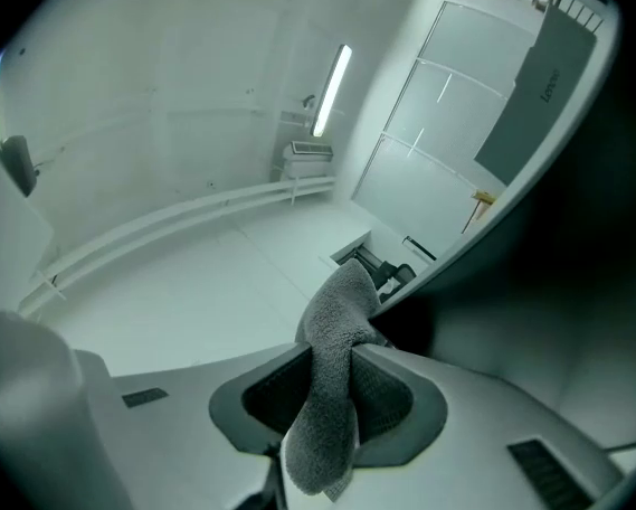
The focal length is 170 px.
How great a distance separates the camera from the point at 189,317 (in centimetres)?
115.0

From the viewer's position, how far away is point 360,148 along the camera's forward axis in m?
2.344

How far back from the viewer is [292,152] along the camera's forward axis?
7.190 ft

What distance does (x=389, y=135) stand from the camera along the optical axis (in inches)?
78.32

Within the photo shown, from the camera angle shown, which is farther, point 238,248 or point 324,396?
point 238,248

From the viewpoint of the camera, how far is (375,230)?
9.074ft

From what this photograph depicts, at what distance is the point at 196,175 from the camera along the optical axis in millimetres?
1814

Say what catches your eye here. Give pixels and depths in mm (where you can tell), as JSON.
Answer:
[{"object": "dark screen", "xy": [573, 253]}, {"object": "cloth", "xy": [334, 377], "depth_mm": 88}]

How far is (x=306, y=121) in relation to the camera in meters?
2.182

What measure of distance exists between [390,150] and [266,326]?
8.734ft

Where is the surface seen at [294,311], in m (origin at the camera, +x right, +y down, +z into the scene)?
(-0.213, 0.503, 1.458)

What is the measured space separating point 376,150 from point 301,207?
4.772 feet

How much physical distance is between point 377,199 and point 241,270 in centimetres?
218.7

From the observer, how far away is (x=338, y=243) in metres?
2.293

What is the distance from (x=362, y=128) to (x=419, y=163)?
1018mm

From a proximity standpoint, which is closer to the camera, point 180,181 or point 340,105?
point 180,181

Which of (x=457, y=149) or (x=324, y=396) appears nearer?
(x=324, y=396)

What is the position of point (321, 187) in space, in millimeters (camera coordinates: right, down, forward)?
(49, -1135, 2727)
